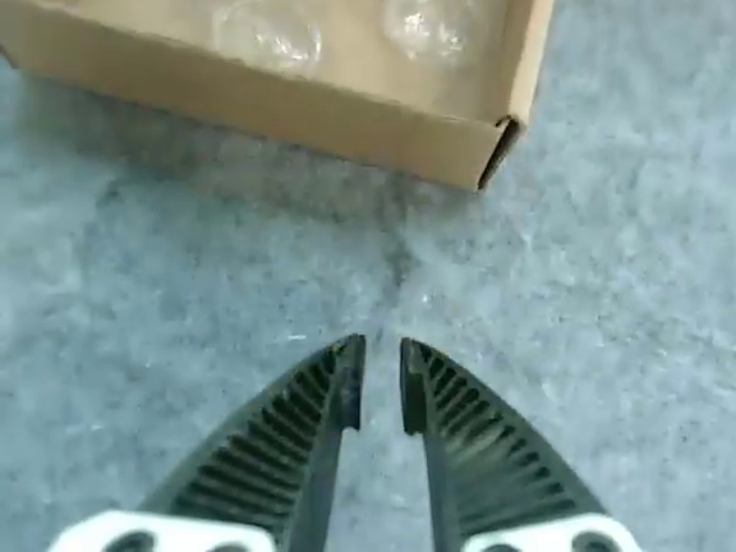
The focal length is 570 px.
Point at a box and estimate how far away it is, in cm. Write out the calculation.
Pixel: (320, 118)
Endpoints: (13, 64), (541, 64)
Apparent size = 541 − 13 = 528 px
Actual size ≈ 15.9 cm
Depth = focal length × actual size ÷ apparent size = 570 × 15.9 ÷ 528 = 17.2 cm
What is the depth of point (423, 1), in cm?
20.9
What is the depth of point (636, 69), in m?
0.213
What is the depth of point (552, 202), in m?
0.187
